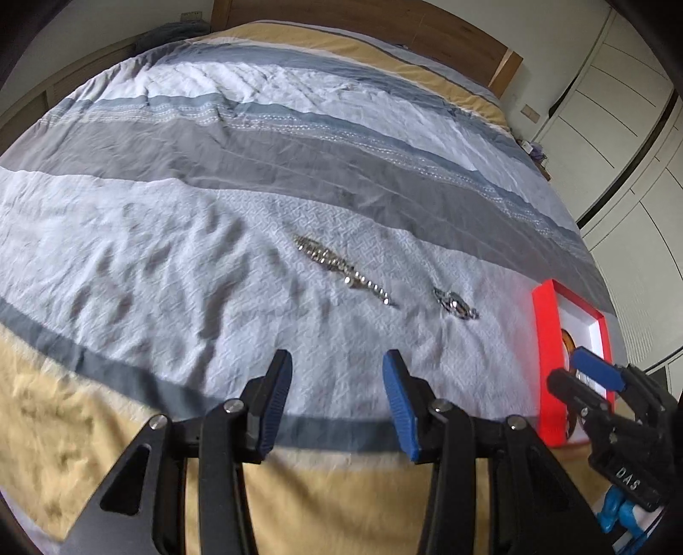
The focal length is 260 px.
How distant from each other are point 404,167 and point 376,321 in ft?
0.833

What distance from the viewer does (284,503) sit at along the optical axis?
0.115 metres

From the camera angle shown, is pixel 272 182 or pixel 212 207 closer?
pixel 212 207

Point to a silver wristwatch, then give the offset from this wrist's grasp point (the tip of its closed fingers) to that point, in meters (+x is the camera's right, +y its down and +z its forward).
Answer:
(454, 304), offset (0.113, -0.018, 0.105)

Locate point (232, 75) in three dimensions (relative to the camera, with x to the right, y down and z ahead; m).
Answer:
(-0.240, -0.479, 0.412)

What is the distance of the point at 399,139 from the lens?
408mm

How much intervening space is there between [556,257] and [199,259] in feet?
1.818

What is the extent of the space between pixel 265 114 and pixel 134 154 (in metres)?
0.208

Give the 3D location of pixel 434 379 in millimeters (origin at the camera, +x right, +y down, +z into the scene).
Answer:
(77, 73, 191)

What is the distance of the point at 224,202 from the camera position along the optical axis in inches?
8.58

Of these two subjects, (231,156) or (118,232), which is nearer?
(118,232)

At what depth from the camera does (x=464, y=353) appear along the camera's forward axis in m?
0.212

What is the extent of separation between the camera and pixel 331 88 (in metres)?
0.480

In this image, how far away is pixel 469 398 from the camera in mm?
191

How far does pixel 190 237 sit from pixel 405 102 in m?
0.677

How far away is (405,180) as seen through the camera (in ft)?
1.060

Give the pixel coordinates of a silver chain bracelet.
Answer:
(341,270)

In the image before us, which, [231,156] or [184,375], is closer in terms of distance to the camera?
[184,375]

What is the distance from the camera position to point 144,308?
15.0 cm
